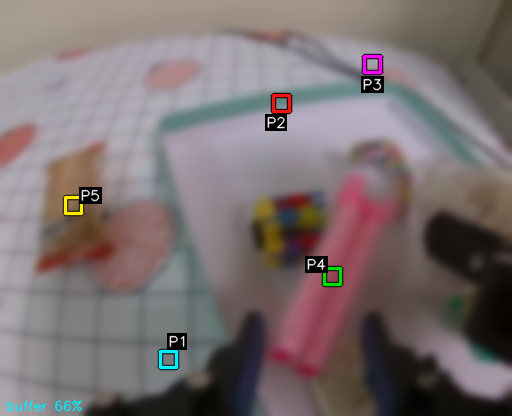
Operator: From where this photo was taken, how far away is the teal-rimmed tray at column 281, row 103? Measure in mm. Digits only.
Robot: 252
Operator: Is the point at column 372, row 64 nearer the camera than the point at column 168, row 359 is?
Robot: no
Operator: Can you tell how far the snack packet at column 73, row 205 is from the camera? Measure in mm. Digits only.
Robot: 177
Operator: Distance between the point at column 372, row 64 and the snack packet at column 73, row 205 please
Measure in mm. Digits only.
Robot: 372
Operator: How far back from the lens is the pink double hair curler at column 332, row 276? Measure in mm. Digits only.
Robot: 114
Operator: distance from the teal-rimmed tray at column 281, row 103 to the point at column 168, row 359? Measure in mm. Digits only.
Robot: 205
